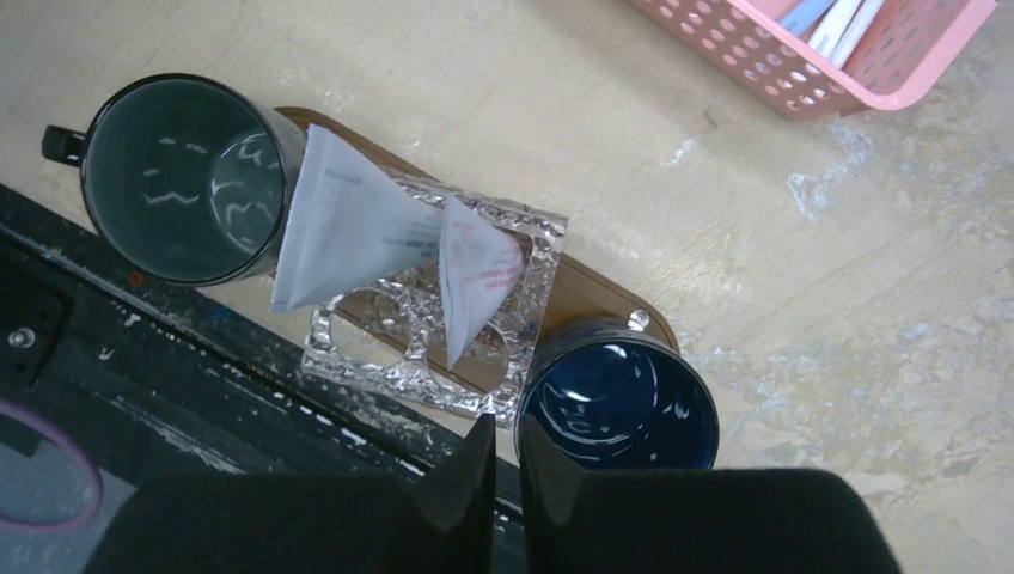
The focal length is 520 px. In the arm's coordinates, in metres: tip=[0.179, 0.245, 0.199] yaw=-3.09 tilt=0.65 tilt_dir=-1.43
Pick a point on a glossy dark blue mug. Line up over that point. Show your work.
Glossy dark blue mug: at (617, 401)
Going straight down, the gripper lands at: (522, 360)
Gap right in the image ≈ 0.051 m
Gap up in the image ≈ -0.039 m
Image right, in the arm's axes = (cos(yaw), sin(yaw)) = (cos(-3.09), sin(-3.09)) = (-0.999, -0.052)
Image up, in the arm's axes = (-sin(yaw), cos(yaw)) = (0.052, -0.999)
Move = gap right × image right + gap up × image up = 0.051 × (-0.999, -0.052) + (-0.039) × (0.052, -0.999) = (-0.053, 0.036) m
Goal = tip + move = (0.179, 0.245) + (-0.053, 0.036) = (0.126, 0.281) m
Length of the move = √((-0.053)² + 0.036²) = 0.064 m
Already lined up (within 0.02 m)? 0.064 ≥ 0.02, so no
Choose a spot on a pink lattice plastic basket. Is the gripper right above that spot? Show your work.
Pink lattice plastic basket: at (920, 32)
Going straight down, the gripper lands at: (522, 360)
Gap right in the image ≈ 0.197 m
Gap up in the image ≈ 0.156 m
Image right, in the arm's axes = (cos(yaw), sin(yaw)) = (cos(-3.09), sin(-3.09)) = (-0.999, -0.052)
Image up, in the arm's axes = (-sin(yaw), cos(yaw)) = (0.052, -0.999)
Move = gap right × image right + gap up × image up = 0.197 × (-0.999, -0.052) + 0.156 × (0.052, -0.999) = (-0.189, -0.166) m
Goal = tip + move = (0.179, 0.245) + (-0.189, -0.166) = (-0.010, 0.079) m
Length of the move = √((-0.189)² + (-0.166)²) = 0.252 m
Lined up (within 0.02 m)? 0.252 ≥ 0.02, so no
